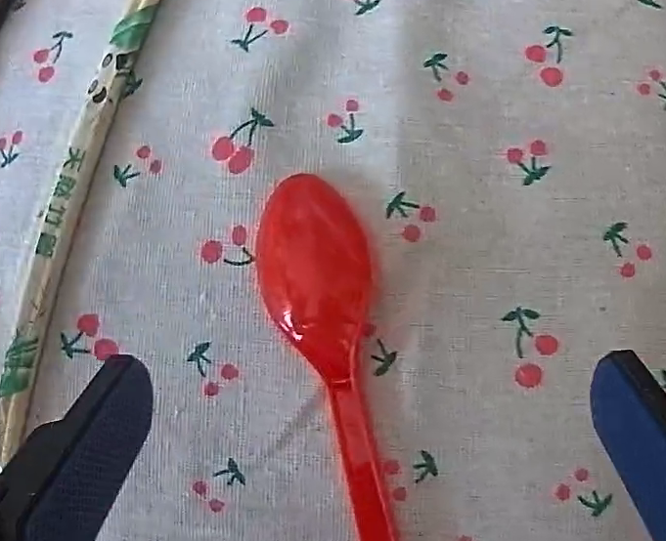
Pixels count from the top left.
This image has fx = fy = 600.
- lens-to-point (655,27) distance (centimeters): 14
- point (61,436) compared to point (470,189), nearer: point (61,436)
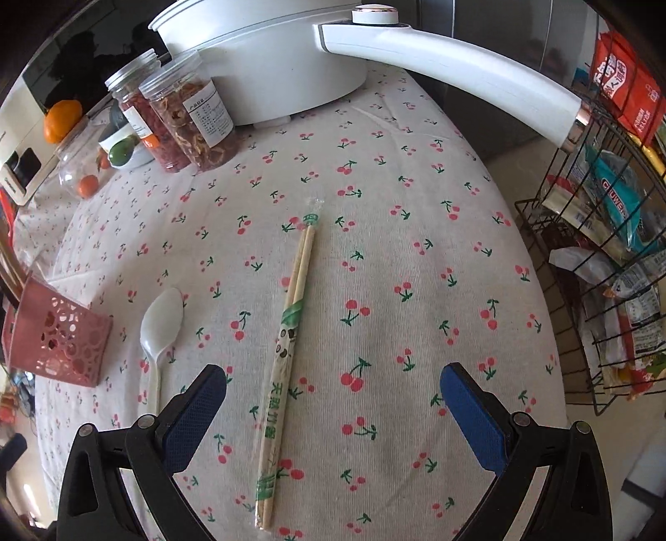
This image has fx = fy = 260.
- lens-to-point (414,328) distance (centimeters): 13
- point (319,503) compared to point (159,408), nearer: point (319,503)
